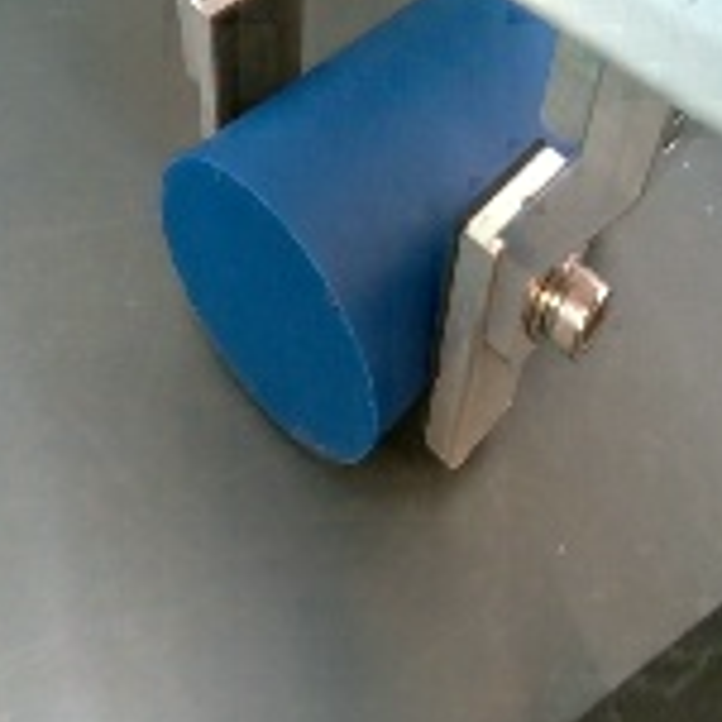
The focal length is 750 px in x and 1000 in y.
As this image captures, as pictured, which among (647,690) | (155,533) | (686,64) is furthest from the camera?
(155,533)

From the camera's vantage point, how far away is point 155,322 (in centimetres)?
15.2

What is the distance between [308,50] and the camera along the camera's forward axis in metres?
0.21

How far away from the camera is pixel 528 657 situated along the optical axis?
0.408 feet

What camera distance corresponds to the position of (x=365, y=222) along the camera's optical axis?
124 mm

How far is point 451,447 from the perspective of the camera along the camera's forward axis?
0.13m

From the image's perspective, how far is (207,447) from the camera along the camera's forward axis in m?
0.14

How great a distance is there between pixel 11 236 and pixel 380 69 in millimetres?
83

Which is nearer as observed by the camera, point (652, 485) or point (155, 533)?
point (155, 533)

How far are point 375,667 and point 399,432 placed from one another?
37 millimetres

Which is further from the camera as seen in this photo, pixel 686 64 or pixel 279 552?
pixel 279 552

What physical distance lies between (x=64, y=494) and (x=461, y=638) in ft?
0.23

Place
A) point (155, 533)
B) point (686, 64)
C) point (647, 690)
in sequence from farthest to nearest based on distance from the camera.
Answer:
point (155, 533) > point (647, 690) > point (686, 64)

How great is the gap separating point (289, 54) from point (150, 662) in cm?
9.1

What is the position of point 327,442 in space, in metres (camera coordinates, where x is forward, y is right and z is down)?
(0.133, -0.006, 0.011)

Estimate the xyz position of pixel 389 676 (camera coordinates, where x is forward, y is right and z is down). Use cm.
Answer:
(11.9, 0.5, 3.8)

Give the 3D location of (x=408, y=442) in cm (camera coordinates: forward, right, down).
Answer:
(14.4, 0.9, 1.2)

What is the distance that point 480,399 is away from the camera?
0.427 ft

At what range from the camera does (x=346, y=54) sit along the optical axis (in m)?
0.15

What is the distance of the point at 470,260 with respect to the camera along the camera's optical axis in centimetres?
11.3

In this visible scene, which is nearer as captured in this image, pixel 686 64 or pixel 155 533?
pixel 686 64

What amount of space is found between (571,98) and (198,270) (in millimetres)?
70
